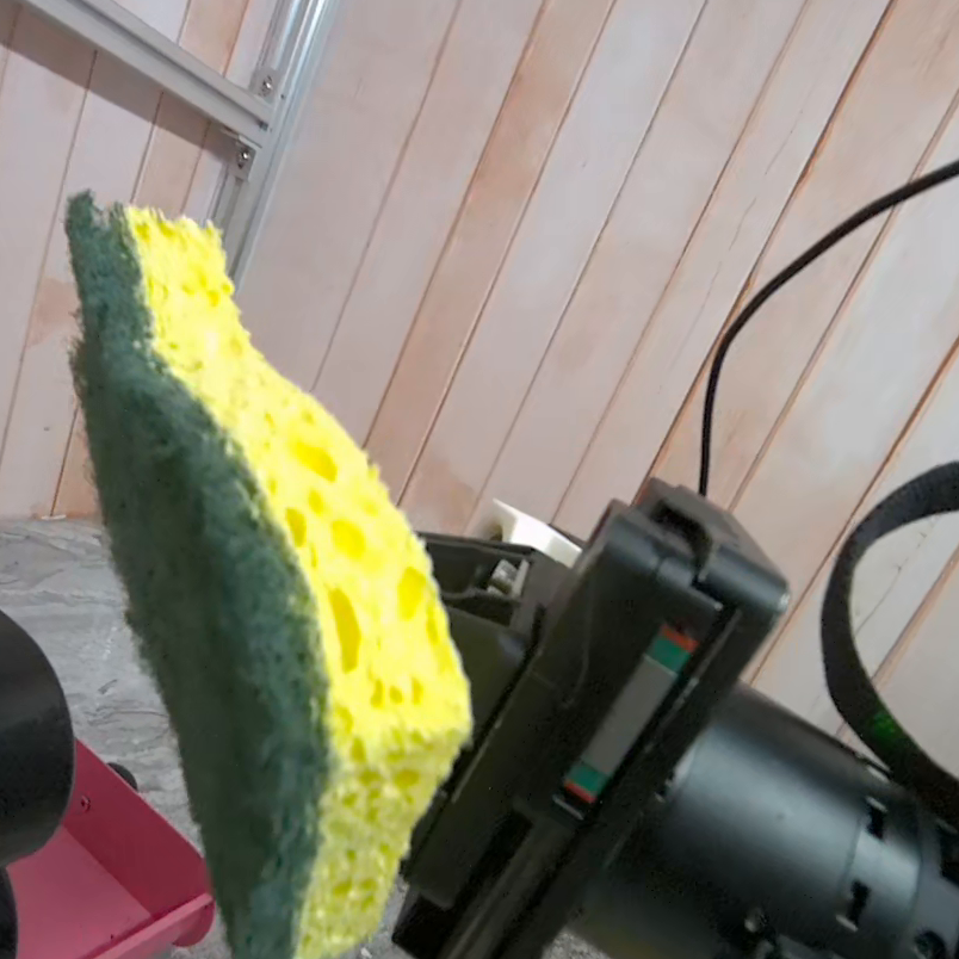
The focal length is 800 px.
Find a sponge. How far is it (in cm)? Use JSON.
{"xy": [268, 555], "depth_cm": 8.6}
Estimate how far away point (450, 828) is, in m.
0.126
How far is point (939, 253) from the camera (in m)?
0.526
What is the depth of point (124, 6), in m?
0.601
